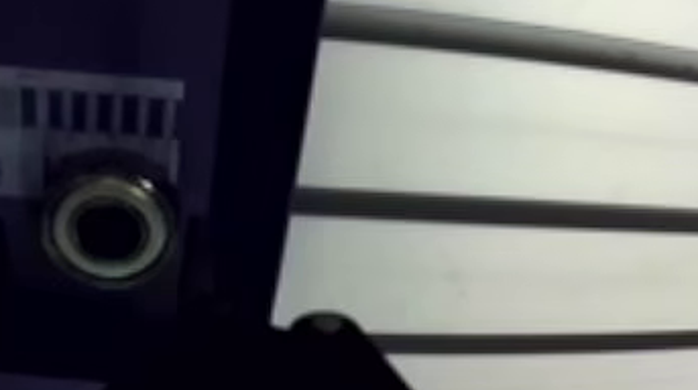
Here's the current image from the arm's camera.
### Please determine how far apart the point at <119, 131> and the point at <454, 202> are. Answer in cm. Number only.
9.3

### Say whether the point at <511, 386> sits closer to the lens than the point at <119, 80> does. Write 1 for yes and 0 for no.
0

### Tell me which of the point at <33, 283> and the point at <599, 384> is more distant from the lens.
point at <599, 384>

